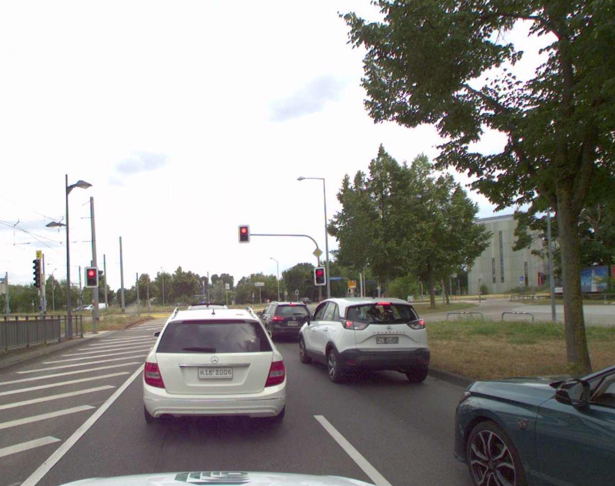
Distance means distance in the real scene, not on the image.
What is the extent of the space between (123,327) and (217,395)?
20.1 meters

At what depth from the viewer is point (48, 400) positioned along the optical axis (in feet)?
19.7

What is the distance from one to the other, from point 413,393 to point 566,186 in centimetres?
408

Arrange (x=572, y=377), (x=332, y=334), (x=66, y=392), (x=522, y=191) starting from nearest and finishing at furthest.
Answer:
(x=572, y=377)
(x=66, y=392)
(x=332, y=334)
(x=522, y=191)

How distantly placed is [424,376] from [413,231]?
25369mm

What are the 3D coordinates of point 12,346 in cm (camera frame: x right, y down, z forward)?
(-780, 265, 1029)

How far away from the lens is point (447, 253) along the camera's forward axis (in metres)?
39.6

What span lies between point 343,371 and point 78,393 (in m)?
4.70

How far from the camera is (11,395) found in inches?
248

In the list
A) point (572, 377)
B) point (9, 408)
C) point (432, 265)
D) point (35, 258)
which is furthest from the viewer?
point (432, 265)

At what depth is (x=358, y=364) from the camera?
8016 millimetres

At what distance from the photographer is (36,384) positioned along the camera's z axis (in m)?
7.24

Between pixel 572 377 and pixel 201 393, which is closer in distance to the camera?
pixel 572 377

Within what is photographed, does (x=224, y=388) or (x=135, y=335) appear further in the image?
(x=135, y=335)

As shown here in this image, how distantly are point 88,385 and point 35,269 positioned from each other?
14.7 meters

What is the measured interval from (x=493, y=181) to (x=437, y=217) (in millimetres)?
24968

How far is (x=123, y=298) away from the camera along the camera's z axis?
1854 inches

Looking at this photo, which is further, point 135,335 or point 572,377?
point 135,335

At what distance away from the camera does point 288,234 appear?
25.4m

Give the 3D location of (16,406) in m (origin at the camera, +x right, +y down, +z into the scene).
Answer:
(-4.24, 2.33, 5.57)

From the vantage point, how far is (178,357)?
15.1 feet

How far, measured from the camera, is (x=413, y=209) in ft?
112

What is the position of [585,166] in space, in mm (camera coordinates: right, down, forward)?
(4138, -1093, 8378)
